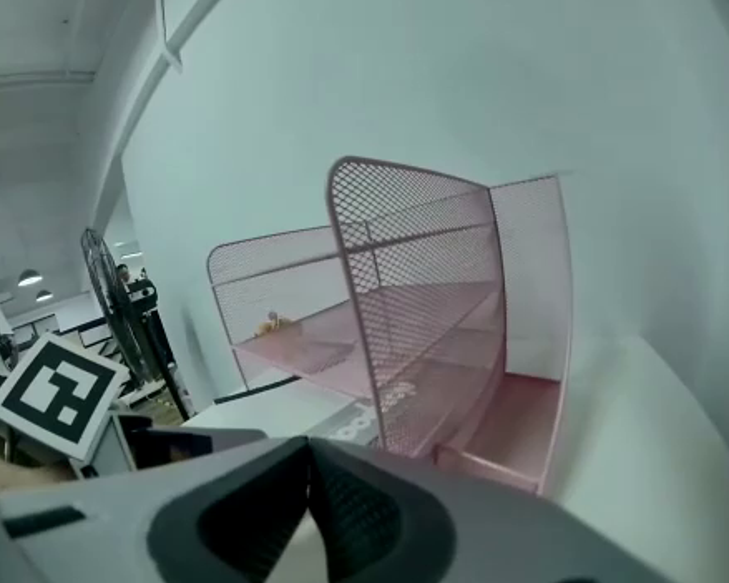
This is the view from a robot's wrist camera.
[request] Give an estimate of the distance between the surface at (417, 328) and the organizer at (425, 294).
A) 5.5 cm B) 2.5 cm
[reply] B
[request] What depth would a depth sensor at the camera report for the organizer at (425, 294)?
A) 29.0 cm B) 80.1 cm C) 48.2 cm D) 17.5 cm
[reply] D
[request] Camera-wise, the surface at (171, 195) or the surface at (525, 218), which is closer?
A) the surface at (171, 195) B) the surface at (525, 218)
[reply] B
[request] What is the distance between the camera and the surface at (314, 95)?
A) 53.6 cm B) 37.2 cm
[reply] A
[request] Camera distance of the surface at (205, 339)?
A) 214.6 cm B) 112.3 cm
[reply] B
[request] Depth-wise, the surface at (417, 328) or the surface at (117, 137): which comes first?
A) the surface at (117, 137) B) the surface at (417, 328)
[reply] B
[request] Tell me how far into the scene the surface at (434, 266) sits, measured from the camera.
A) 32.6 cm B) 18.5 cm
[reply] B
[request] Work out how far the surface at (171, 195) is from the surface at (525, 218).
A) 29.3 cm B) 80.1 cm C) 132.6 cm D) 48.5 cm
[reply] C
